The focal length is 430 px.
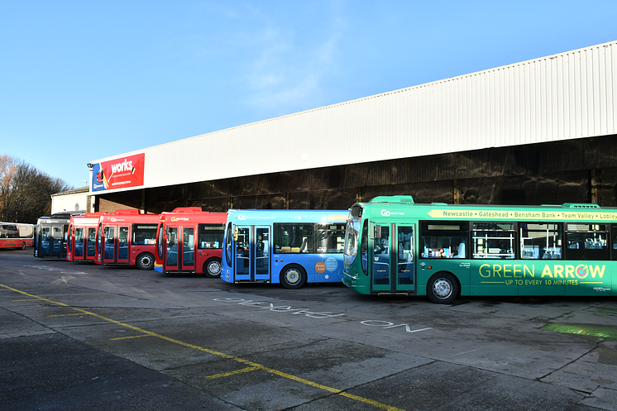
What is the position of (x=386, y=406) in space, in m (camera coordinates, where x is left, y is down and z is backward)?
(-0.86, 2.22, -4.79)

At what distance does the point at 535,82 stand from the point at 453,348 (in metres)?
13.1

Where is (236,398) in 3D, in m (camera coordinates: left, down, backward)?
(0.82, 2.22, -5.00)

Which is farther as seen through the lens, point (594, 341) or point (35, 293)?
point (35, 293)

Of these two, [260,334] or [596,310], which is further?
[596,310]

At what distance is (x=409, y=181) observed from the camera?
2292cm

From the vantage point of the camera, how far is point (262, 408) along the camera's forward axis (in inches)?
186

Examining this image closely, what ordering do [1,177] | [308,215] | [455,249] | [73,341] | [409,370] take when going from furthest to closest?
[1,177] > [308,215] > [455,249] > [73,341] > [409,370]

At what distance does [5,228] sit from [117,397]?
174 ft

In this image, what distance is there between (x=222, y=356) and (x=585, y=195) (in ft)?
56.0

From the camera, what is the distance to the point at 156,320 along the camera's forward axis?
32.2 ft

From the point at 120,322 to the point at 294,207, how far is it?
68.0 ft

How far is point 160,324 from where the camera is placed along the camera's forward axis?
368 inches

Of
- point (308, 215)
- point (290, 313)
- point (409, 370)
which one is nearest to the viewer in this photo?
point (409, 370)

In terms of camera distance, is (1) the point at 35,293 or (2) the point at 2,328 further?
(1) the point at 35,293

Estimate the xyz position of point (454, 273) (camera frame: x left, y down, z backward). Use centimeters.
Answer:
(-434, 202, -1289)

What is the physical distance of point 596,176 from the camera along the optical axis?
1752cm

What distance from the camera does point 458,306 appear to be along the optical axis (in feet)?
40.8

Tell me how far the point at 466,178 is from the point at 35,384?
63.7 ft

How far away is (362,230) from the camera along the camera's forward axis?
12852mm

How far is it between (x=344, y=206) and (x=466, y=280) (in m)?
14.1

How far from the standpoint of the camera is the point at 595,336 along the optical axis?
8.70m

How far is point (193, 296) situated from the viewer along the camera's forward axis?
14.1m
